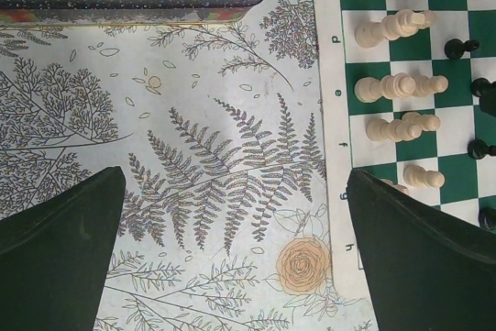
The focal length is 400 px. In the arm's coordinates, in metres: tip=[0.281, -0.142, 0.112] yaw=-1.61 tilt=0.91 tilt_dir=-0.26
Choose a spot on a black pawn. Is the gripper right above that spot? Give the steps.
Black pawn: pixel (456, 48)
Where the gripper would land: (193, 158)
Error right in the image: about 0.194 m
Error up in the image: about 0.081 m
Image right, in the arm's axes = (cos(yaw), sin(yaw)) = (cos(-1.61), sin(-1.61)) = (-0.039, -0.999)
Image up, in the arm's axes = (-sin(yaw), cos(yaw)) = (0.999, -0.039)
Move = error right * image right + error up * image up = 0.194 * (-0.039, -0.999) + 0.081 * (0.999, -0.039) = (0.073, -0.197) m
Target = tip + move = (0.281, -0.142) + (0.073, -0.197) = (0.354, -0.339) m
Distance to move = sqrt(0.073^2 + (-0.197)^2) = 0.210 m
Lined up (within 0.02 m)? 0.210 >= 0.02, so no
